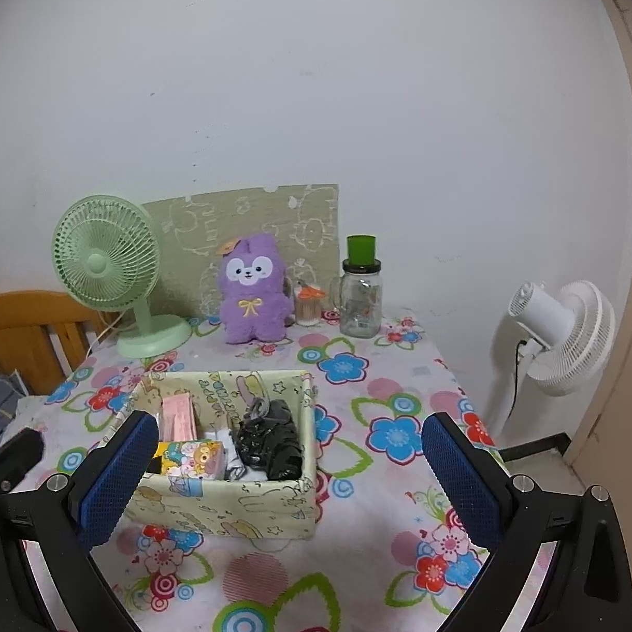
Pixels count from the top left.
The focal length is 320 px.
width check, the purple plush toy at (255, 308) vs 10 in: is it wider
nope

For this image, determine the depth of the green lid at (359, 245).
21.3 in

